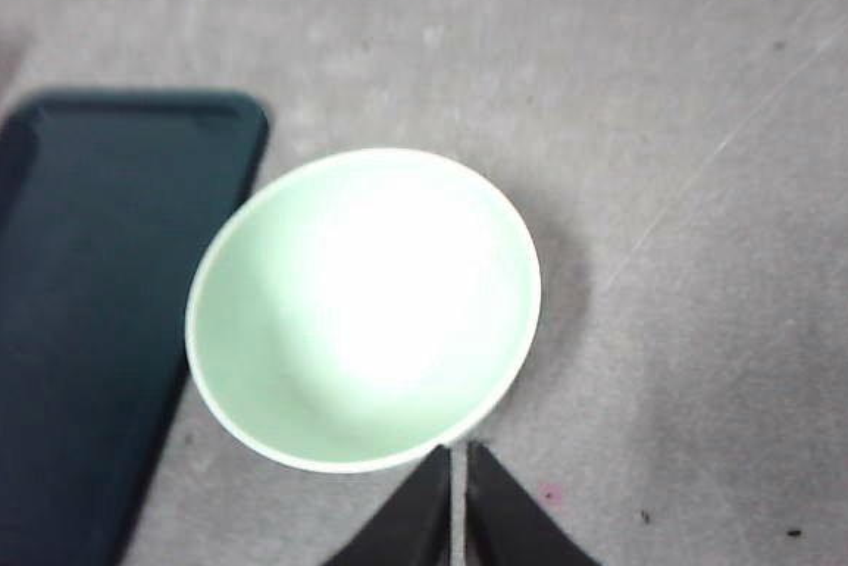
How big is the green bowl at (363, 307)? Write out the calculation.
True span ≈ 13.5 cm
Opposite edges: (187, 310), (538, 310)
Span in pixels = 538 - 187 = 351 px
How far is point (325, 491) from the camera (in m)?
0.28
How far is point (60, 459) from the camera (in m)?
0.29
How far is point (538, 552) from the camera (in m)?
0.09
